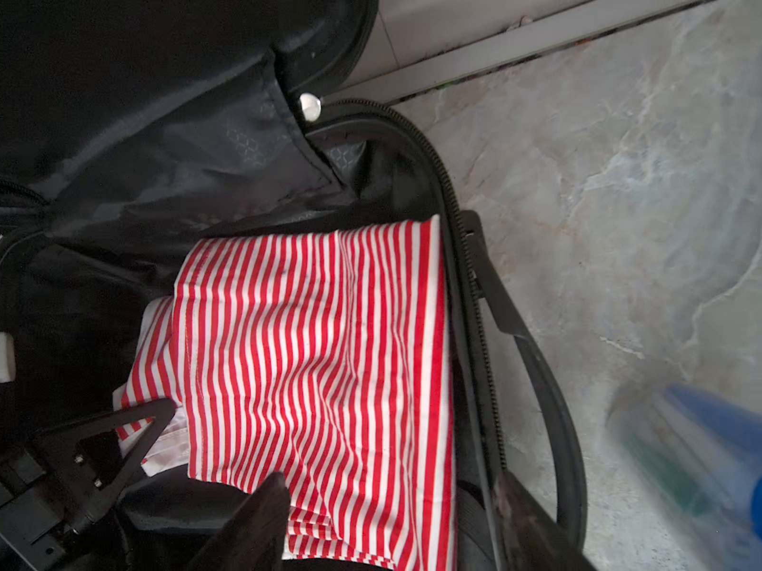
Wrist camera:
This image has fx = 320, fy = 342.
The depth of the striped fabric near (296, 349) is two hundred twenty-three millimetres.
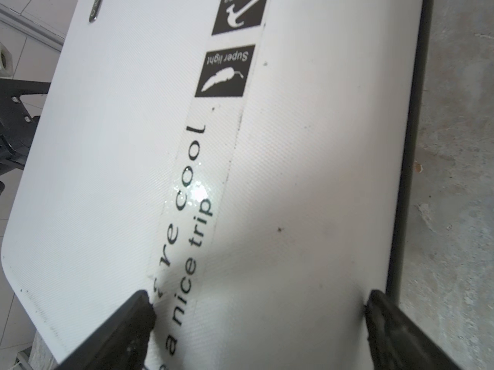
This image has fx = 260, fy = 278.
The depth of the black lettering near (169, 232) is ninety-eight millimetres.
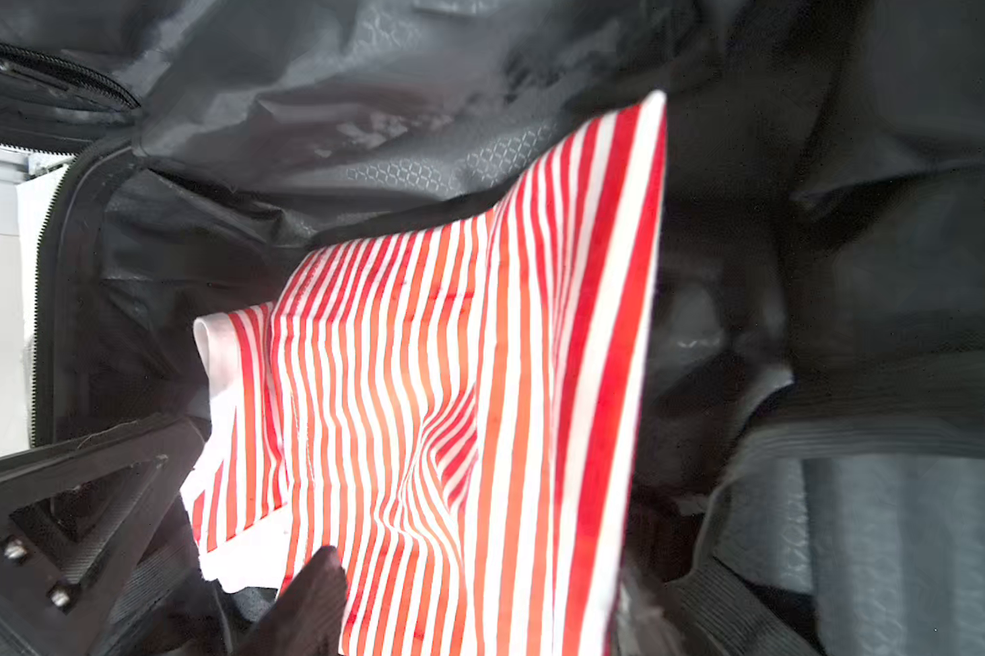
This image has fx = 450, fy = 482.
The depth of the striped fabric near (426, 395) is one hundred seventy-three millimetres.
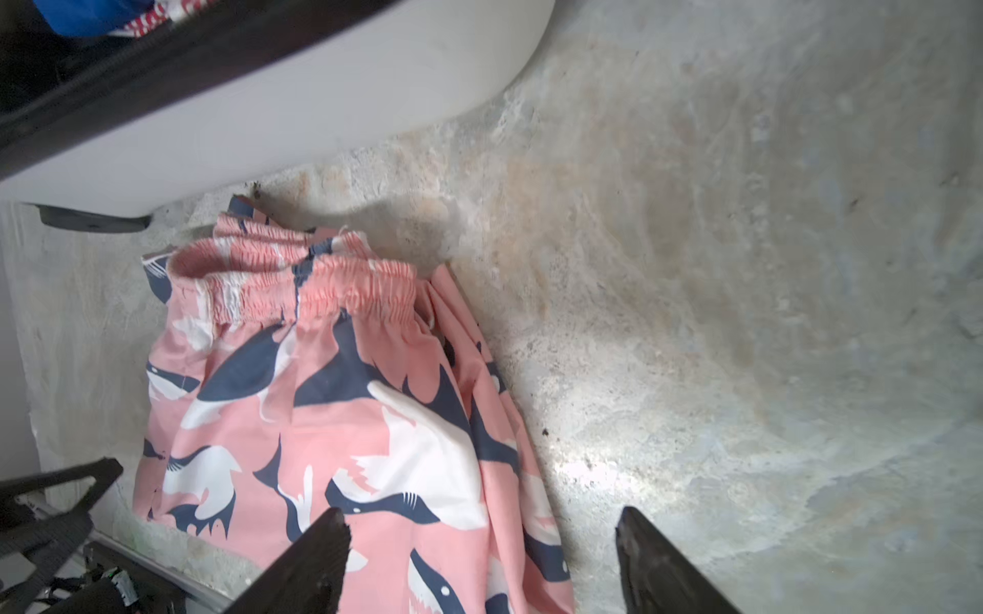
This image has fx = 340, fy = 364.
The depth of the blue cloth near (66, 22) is two hundred sixteen millimetres.
